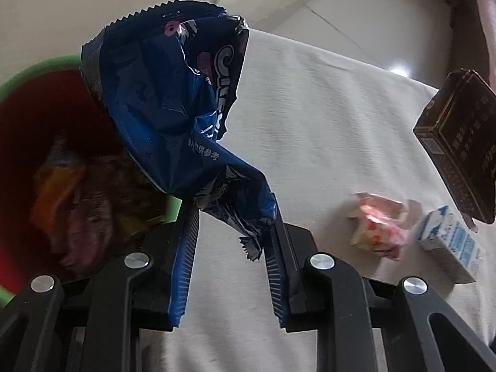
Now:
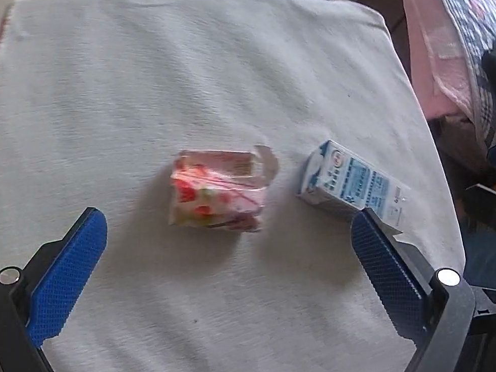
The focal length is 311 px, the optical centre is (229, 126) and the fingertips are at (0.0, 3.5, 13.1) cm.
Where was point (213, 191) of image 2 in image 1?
[384, 225]
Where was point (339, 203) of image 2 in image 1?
[446, 251]
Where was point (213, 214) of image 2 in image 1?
[381, 242]
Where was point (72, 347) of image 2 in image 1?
[244, 334]
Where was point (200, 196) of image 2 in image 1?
[377, 227]
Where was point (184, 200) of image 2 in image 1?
[369, 228]
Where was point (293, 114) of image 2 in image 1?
[421, 181]
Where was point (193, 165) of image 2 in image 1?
[370, 204]
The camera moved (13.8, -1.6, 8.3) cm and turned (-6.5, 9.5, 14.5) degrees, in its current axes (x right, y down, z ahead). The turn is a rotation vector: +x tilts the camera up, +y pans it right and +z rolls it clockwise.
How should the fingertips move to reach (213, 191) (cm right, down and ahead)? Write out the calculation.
Same point in image 1: (384, 225)
Lens distortion: too large to triangulate
Estimated depth ≈ 22.5 cm
Right of the camera = (x - centre x) · depth / focal length = (213 - 229) · 22.5 / 311 = -1.2 cm
Down from the camera = (y - centre y) · depth / focal length = (191 - 126) · 22.5 / 311 = 4.7 cm
Offset = (right, down, depth) - fingertips = (-1.2, 4.7, 22.5) - (0.0, 3.5, 13.1) = (-1.2, 1.2, 9.4) cm
Between the fingers? no
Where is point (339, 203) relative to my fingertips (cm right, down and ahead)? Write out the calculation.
Same point in image 1: (446, 251)
Lens distortion: too large to triangulate
Estimated depth ≈ 25.5 cm
Right of the camera ≈ 9.6 cm
Down from the camera ≈ 6.7 cm
Offset = (right, down, depth) - fingertips = (9.6, 6.7, 25.5) - (0.0, 3.5, 13.1) = (9.6, 3.2, 12.4) cm
Between the fingers? no
